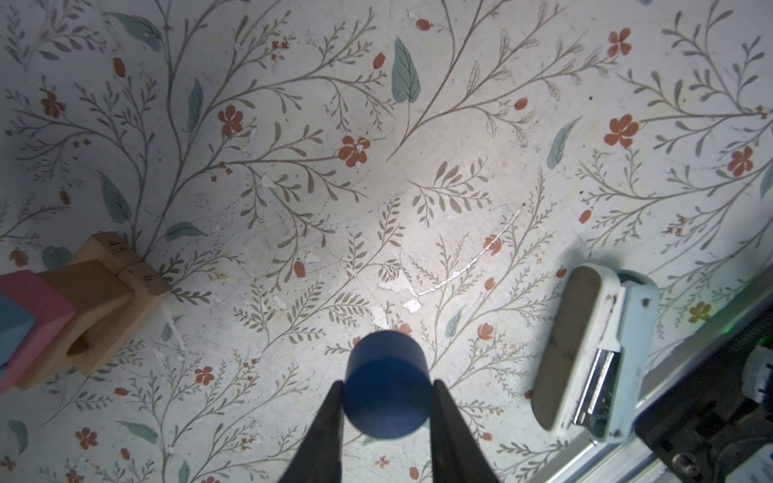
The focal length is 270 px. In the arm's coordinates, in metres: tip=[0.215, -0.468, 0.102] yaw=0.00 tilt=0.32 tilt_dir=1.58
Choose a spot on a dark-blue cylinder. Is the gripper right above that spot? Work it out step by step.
Dark-blue cylinder: at (387, 367)
Where the gripper would land: (384, 398)
Gap right in the image ≈ 0.001 m
Gap up in the image ≈ 0.014 m
Image right, in the arm's axes = (cos(yaw), sin(yaw)) = (cos(0.00), sin(0.00)) = (1.000, 0.000)
Image up, in the arm's axes = (-sin(yaw), cos(yaw)) = (0.000, 1.000)
Move = gap right × image right + gap up × image up = 0.001 × (1.000, 0.000) + 0.014 × (0.000, 1.000) = (0.001, 0.014) m
Target = tip + move = (0.215, -0.468) + (0.001, 0.014) = (0.216, -0.454) m
Length of the move = √(0.001² + 0.014²) = 0.014 m
Lined up (within 0.02 m)? 0.014 < 0.02, so yes
